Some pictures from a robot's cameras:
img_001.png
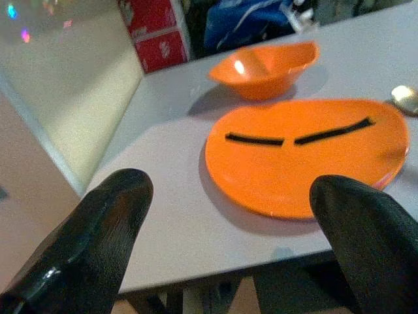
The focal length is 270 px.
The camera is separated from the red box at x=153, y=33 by 79 centimetres.
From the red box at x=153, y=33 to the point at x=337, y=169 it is 71 centimetres.
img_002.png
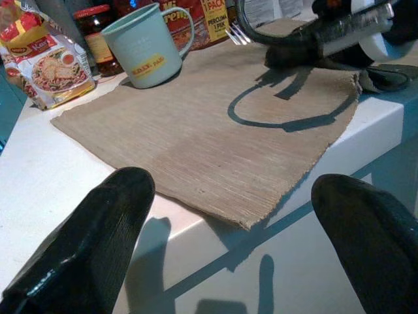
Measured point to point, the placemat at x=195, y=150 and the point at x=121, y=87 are 25 centimetres apart.
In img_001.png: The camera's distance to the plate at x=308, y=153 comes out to 30 centimetres.
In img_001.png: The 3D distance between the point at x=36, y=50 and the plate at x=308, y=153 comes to 37 centimetres.
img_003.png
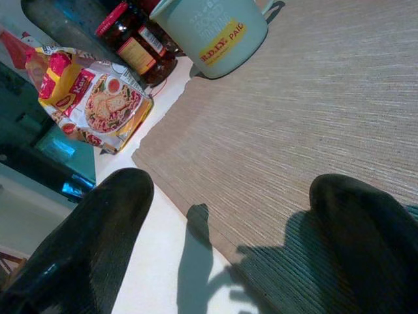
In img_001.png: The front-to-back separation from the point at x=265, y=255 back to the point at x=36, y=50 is 14 centimetres.
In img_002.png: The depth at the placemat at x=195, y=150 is 20 centimetres.
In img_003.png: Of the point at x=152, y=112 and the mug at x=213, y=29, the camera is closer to the mug at x=213, y=29.
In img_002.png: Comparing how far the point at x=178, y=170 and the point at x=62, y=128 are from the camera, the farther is the point at x=62, y=128.
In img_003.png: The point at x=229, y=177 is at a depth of 16 centimetres.
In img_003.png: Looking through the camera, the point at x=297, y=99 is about 16 centimetres away.
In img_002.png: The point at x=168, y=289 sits 15 centimetres from the camera.
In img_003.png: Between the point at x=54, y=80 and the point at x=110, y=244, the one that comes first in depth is the point at x=110, y=244.
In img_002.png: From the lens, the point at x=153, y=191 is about 10 centimetres away.
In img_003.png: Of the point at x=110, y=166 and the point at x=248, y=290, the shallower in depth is the point at x=248, y=290.
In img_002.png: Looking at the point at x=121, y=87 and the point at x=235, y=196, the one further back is the point at x=121, y=87.
